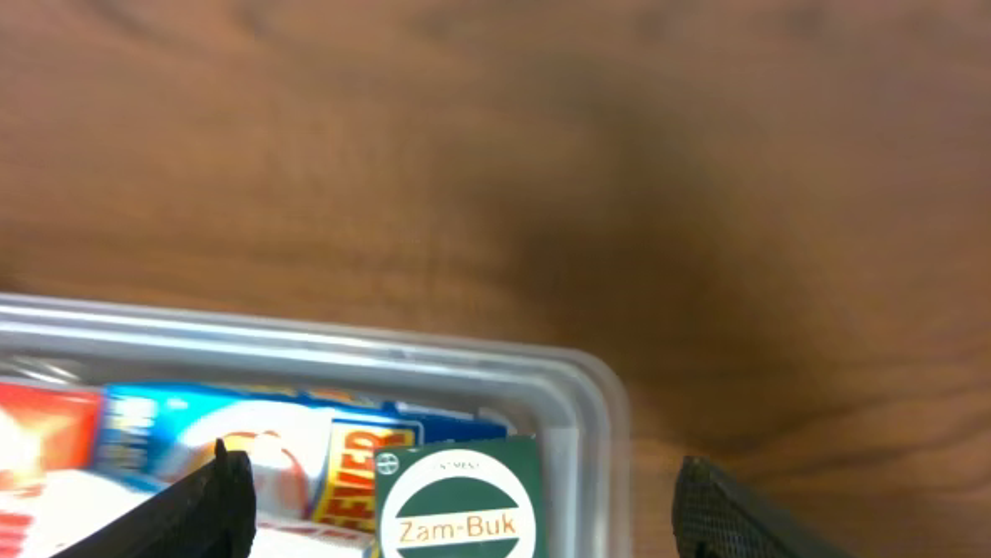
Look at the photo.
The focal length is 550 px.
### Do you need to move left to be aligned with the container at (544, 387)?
no

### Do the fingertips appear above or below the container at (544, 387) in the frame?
below

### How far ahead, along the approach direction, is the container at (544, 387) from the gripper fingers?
~9.8 cm

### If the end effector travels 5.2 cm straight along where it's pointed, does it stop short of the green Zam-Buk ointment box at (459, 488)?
yes

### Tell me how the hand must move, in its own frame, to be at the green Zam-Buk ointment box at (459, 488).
0.2 cm to the left, then 8.1 cm down, then 8.8 cm forward

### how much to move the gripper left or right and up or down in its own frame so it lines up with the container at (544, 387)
2.9 cm to the right, then 4.2 cm down

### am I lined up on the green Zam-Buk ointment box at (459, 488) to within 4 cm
no

